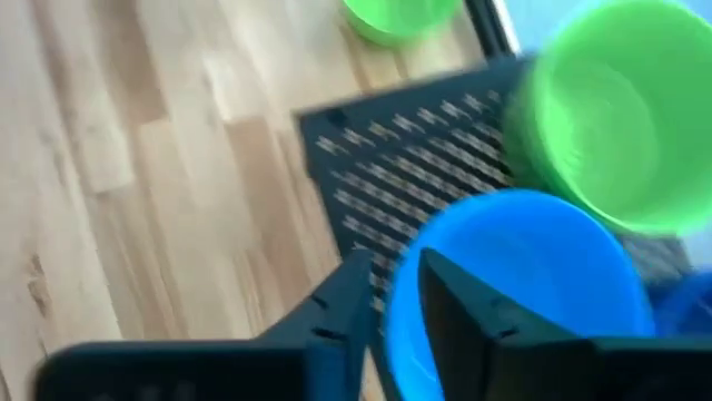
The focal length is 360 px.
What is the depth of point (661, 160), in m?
0.215
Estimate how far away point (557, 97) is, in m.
0.224
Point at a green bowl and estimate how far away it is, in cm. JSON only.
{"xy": [408, 22], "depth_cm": 37.3}
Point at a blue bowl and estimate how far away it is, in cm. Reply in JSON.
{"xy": [525, 241], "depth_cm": 19.3}
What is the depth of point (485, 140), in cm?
22.8
